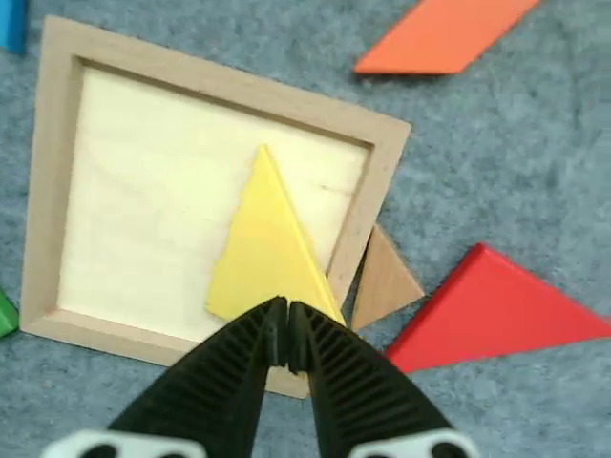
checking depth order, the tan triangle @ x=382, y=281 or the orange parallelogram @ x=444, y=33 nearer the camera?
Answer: The orange parallelogram is closest.
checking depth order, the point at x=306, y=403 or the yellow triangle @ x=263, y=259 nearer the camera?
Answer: The yellow triangle @ x=263, y=259 is closest.
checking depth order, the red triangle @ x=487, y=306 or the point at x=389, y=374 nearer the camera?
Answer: The point at x=389, y=374 is closest.
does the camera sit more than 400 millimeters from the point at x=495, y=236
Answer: No.
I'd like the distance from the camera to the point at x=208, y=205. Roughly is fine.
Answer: Its depth is about 16 centimeters.
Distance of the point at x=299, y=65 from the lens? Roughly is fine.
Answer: Approximately 15 centimeters.
